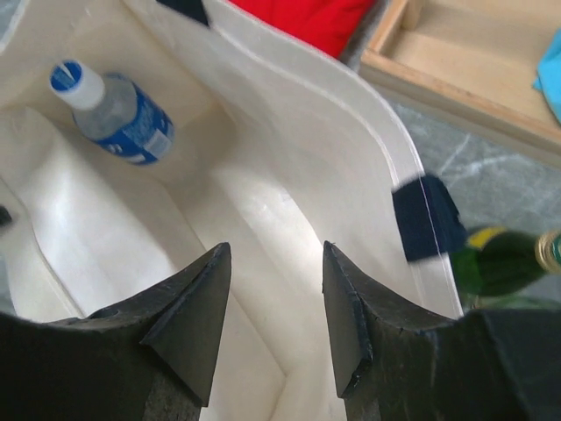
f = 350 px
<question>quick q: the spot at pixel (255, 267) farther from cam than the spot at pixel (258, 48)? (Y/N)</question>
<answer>Y</answer>
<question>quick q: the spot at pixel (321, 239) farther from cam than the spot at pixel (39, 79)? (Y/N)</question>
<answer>Y</answer>
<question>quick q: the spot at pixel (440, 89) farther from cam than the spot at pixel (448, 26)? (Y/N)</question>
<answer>N</answer>
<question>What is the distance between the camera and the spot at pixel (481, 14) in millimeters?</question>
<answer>438</answer>
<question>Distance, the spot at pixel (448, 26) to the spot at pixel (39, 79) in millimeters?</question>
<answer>455</answer>
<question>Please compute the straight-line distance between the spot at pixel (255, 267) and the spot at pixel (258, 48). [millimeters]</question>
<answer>270</answer>
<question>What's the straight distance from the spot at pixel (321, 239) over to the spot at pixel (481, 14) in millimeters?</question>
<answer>357</answer>
